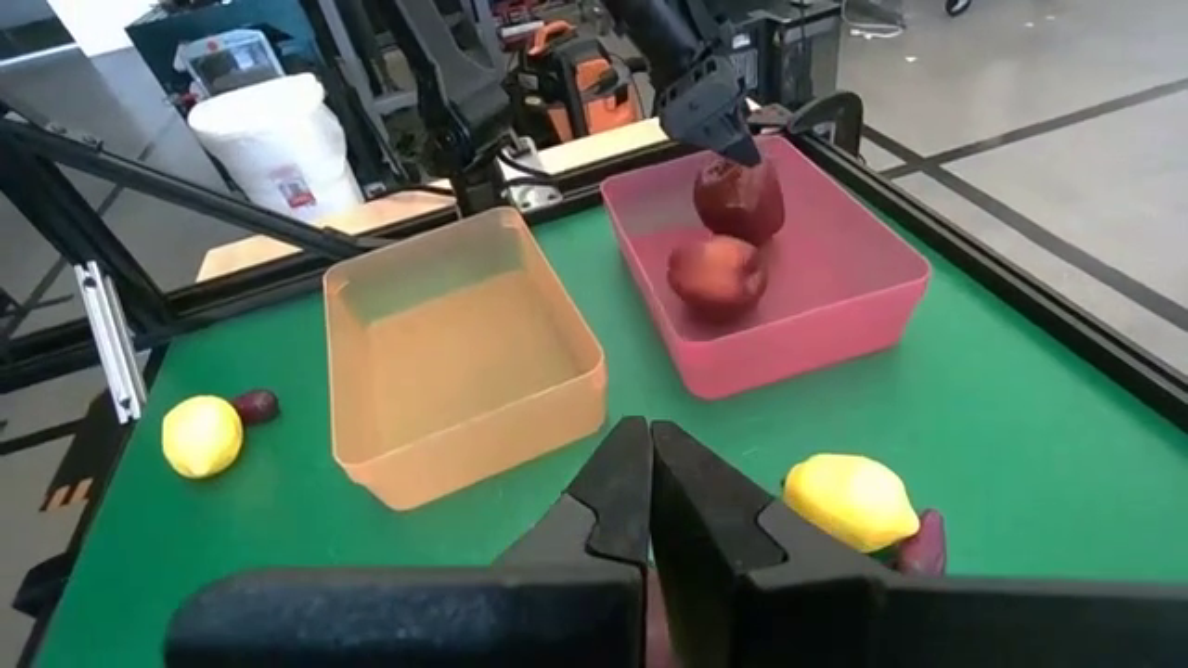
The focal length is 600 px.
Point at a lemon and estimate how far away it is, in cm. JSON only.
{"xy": [199, 427], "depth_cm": 45.2}
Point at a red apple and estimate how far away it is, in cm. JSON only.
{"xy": [715, 266], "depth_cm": 45.2}
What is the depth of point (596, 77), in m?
2.093
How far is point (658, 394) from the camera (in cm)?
45.6
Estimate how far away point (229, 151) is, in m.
2.125
